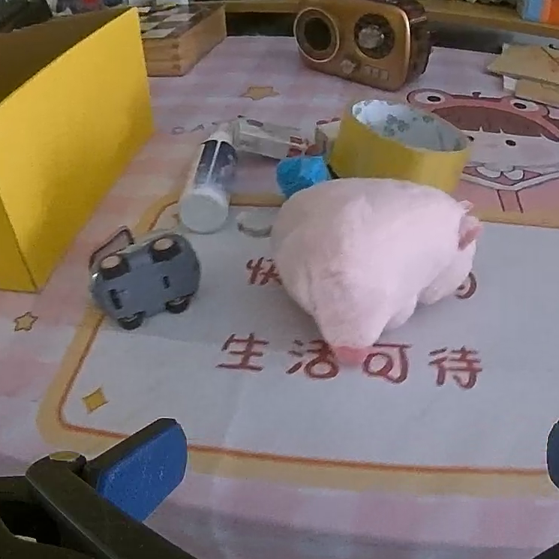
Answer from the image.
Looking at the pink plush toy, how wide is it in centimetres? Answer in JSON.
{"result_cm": 8.9}
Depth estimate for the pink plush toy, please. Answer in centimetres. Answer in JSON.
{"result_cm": 24.5}
